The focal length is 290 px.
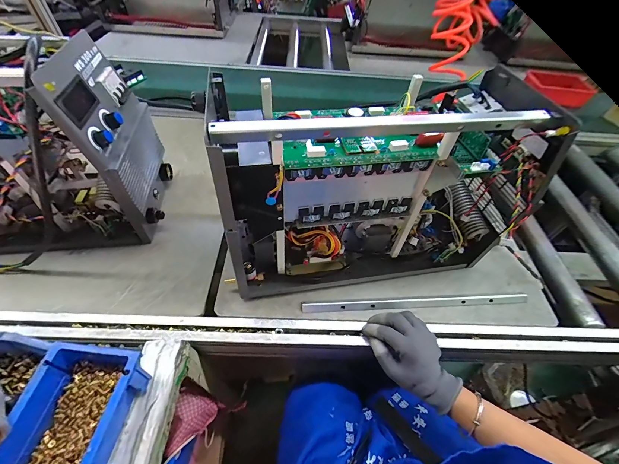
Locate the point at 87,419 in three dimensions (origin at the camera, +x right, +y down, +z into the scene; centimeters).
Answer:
(-26.1, 22.1, 33.8)

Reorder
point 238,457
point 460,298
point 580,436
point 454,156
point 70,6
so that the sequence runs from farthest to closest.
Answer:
point 70,6 → point 238,457 → point 580,436 → point 460,298 → point 454,156

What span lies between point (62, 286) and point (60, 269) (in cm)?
3.9

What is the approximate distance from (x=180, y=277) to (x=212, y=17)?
1.212 metres

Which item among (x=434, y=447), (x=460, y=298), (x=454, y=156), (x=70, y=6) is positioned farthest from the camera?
(x=70, y=6)

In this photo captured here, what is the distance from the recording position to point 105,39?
3.629 feet

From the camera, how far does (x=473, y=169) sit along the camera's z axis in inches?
14.58

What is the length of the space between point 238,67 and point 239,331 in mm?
1029

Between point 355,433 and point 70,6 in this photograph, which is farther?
point 70,6

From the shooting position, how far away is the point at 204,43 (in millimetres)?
1209

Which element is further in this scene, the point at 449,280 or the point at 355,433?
the point at 449,280

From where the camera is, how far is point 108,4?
50.55 inches

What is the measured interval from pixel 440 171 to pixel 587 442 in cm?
81.1

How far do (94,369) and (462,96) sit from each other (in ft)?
2.174

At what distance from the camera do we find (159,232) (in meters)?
0.580

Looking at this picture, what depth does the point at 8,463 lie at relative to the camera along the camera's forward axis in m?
0.299

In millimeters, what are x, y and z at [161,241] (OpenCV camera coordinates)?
(-291, 19, 565)

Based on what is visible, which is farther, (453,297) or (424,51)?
(424,51)

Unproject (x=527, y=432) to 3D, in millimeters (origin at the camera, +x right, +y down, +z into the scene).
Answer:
(281, 258, 370)

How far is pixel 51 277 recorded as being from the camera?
508mm

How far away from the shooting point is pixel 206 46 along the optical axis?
1.192m

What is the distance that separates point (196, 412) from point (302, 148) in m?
0.486

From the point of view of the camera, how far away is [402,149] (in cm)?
37.2
